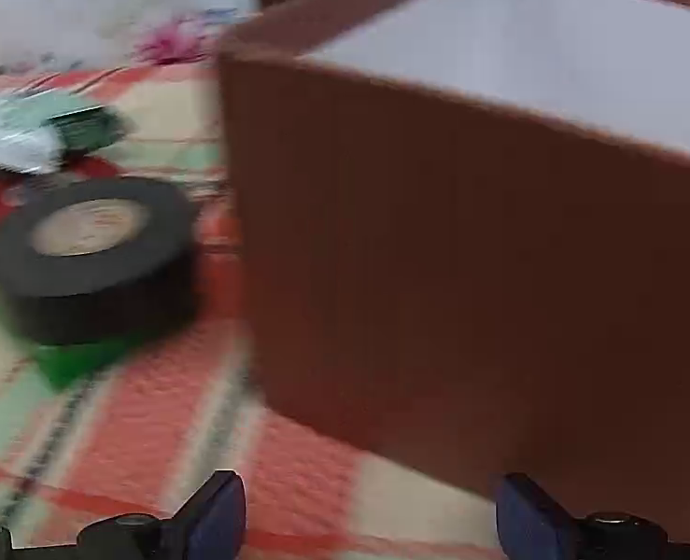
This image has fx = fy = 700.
Give me the depth of the spot at pixel x=260, y=96. No need to be exact. -> Around 131mm.
Estimate depth: the spot at pixel x=632, y=415. No need to be exact. -> Around 128mm.
What's the range from the camera to the spot at pixel x=337, y=468? No need to be exact. -> Around 179mm.
What's the distance to the spot at pixel x=84, y=426 from the camera position? No need to be exact. -> Around 192mm.
please estimate depth for the spot at pixel x=302, y=178
No need to be exact. -> Around 138mm.
the spot at pixel x=137, y=81 vs the spot at pixel x=680, y=191, which is further away -> The spot at pixel x=137, y=81.
how far between the spot at pixel x=337, y=468 and the spot at pixel x=680, y=191
No need to be exact. -> Around 117mm.
